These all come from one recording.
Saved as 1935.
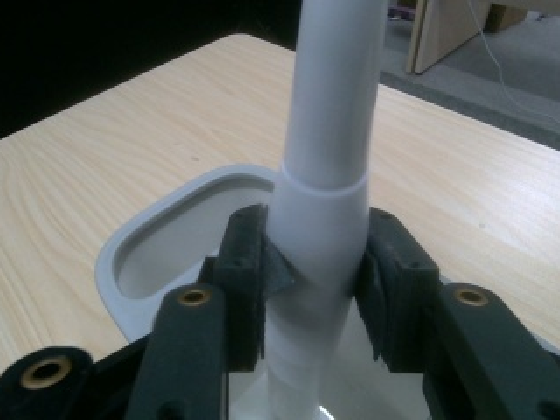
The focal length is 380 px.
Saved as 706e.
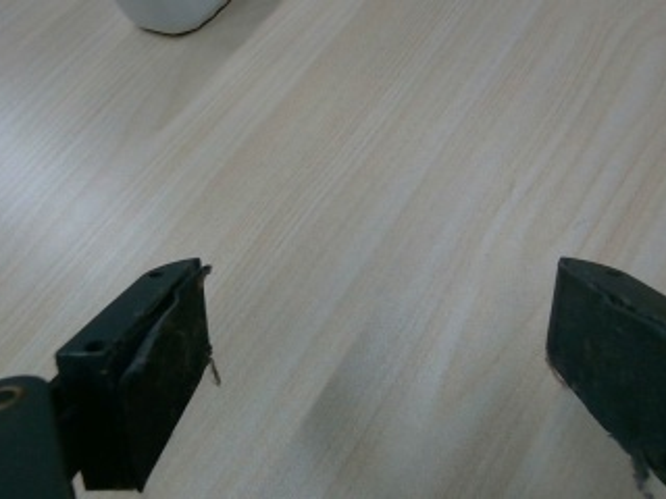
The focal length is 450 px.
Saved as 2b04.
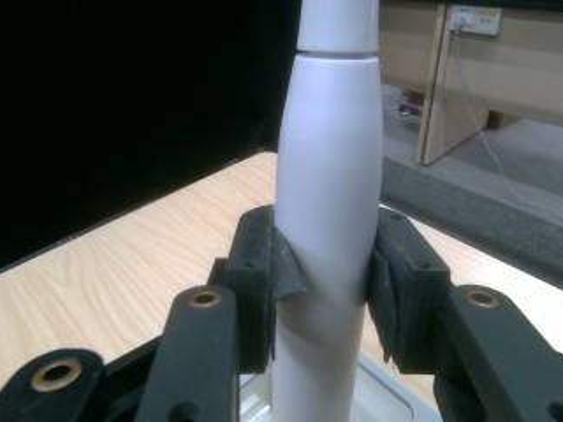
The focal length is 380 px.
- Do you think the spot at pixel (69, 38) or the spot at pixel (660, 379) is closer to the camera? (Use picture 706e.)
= spot at pixel (660, 379)
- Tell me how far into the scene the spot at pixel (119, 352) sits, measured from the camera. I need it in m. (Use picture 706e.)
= 0.066
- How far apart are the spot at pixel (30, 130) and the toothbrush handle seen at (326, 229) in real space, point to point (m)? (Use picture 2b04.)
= 0.678
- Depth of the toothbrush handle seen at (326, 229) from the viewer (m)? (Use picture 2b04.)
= 0.086
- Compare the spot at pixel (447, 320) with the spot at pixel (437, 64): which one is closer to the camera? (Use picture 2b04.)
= spot at pixel (447, 320)
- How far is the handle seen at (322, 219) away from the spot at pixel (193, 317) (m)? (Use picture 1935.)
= 0.034
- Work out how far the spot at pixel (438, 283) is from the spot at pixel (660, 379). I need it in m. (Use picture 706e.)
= 0.072
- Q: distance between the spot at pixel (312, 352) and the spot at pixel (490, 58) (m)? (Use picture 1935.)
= 2.010
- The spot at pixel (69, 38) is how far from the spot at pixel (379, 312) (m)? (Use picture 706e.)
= 0.293
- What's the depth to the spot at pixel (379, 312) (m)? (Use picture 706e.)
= 0.137
